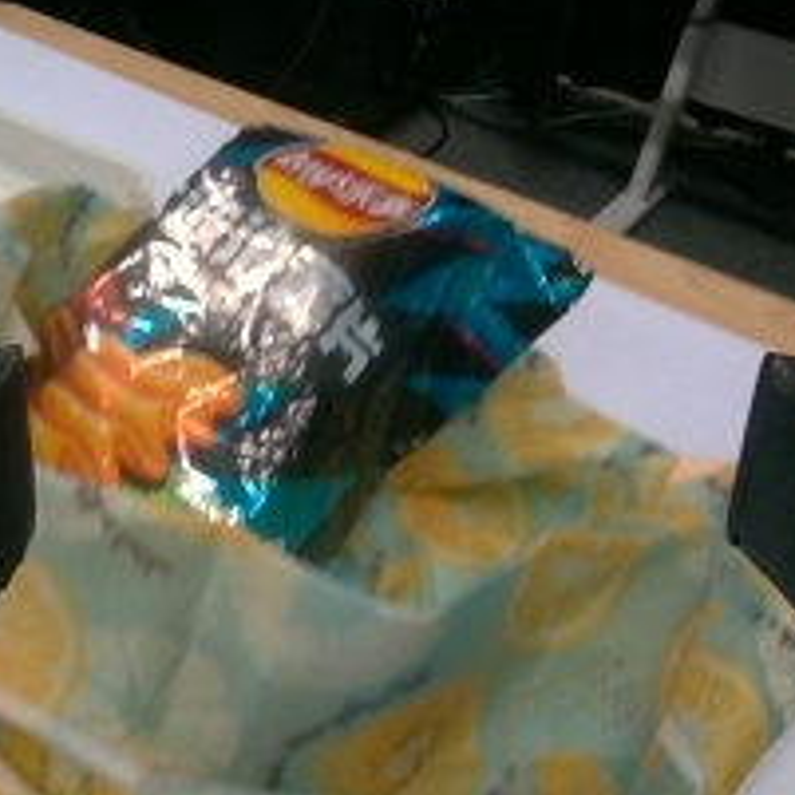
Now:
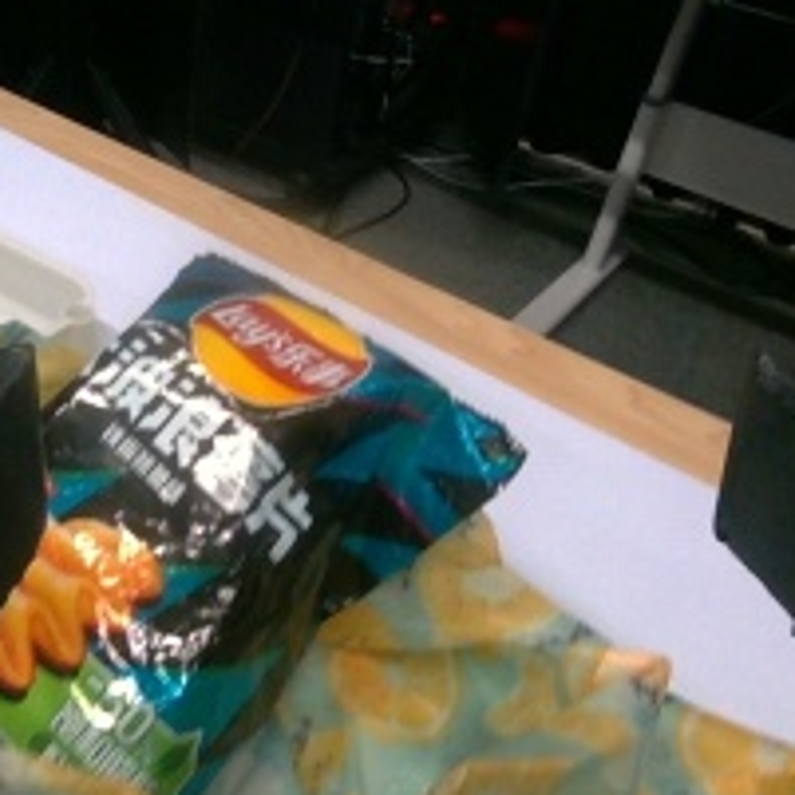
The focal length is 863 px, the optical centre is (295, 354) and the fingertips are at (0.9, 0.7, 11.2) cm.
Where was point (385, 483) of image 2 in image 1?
[451, 319]
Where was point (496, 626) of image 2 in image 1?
[566, 446]
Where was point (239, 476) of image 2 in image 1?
[311, 300]
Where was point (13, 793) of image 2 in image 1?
[123, 529]
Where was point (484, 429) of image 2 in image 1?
[549, 255]
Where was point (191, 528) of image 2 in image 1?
[266, 350]
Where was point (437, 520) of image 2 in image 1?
[503, 347]
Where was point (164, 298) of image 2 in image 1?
[227, 147]
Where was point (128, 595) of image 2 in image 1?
[208, 414]
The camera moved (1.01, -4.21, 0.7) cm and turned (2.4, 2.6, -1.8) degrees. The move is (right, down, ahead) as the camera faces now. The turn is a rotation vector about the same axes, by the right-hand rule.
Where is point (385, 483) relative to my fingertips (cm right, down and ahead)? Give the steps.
Same point in image 1: (451, 319)
Lens distortion: small
Without the rotation = (451, 319) rotated by (-2.4, -2.6, 1.8) degrees = (411, 360)
Disparity in y = 360 − 483 = -123 px
Pixels from centre = 360 − 354 = 6 px
Depth = (focal length × move down − pixels from centre × move ahead) / disparity = (863 × (-4.21) − 6 × 0.7) / (-123) = (-3633.23 − 4.2) / (-123) = -3637.43 / (-123) = 29.6 cm
Right of the camera = (x − centre x) × depth / focal length = (385 − 295) × 29.6 / 863 = 3.1 cm
Down from the camera = (y − centre y) × depth / focal length = (483 − 354) × 29.6 / 863 = 4.4 cm
From the fingertips = (right, down, depth) − fingertips = (3.1, 4.4, 29.6) − (0.9, 0.7, 11.2) = (2.2, 3.7, 18.4) cm
Between the fingers? no
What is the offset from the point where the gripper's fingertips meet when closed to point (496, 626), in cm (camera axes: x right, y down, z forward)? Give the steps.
Same point in image 1: (566, 446)
Lens distortion: small
Without the rotation = (566, 446) rotated by (-2.4, -2.6, 1.8) degrees = (521, 489)
Disparity in y = 489 − 626 = -137 px
Pixels from centre = 489 − 354 = 135 px
Depth = (focal length × move down − pixels from centre × move ahead) / disparity = (863 × (-4.21) − 135 × 0.7) / (-137) = (-3633.23 − 94.5) / (-137) = -3727.73 / (-137) = 27.2 cm
Right of the camera = (x − centre x) × depth / focal length = (496 − 295) × 27.2 / 863 = 6.3 cm
Down from the camera = (y − centre y) × depth / focal length = (626 − 354) × 27.2 / 863 = 8.6 cm
From the fingertips = (right, down, depth) − fingertips = (6.3, 8.6, 27.2) − (0.9, 0.7, 11.2) = (5.4, 7.9, 16.0) cm
Between the fingers? no
